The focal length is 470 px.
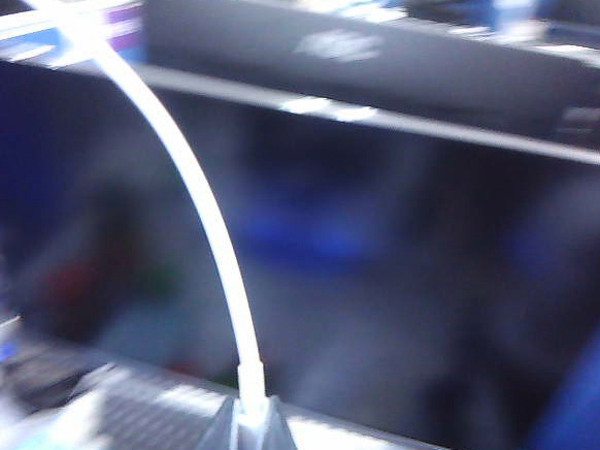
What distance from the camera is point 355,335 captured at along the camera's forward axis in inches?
18.05

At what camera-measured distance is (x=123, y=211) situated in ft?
1.428

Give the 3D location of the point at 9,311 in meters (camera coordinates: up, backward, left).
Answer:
(-0.102, -0.555, 0.344)

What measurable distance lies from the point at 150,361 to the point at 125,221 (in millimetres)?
195

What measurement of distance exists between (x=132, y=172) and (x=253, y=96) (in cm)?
13.4

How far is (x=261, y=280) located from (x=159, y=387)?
0.351m

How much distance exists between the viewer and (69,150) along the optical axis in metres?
0.412

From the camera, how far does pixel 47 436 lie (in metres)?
0.623

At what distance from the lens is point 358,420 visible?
1.729 ft

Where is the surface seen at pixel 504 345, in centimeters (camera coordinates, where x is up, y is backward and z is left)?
(-10.8, -42.7, -18.4)

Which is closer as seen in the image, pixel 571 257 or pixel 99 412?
pixel 571 257

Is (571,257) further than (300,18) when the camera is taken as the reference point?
No

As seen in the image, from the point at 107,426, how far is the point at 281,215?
1.455 ft

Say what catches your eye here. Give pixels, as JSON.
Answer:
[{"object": "Type-C charging cable", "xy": [192, 172]}]

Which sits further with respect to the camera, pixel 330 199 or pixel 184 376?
pixel 184 376

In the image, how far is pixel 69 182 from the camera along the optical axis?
1.414ft

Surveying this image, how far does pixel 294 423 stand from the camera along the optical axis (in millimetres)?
666

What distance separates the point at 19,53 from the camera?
377mm
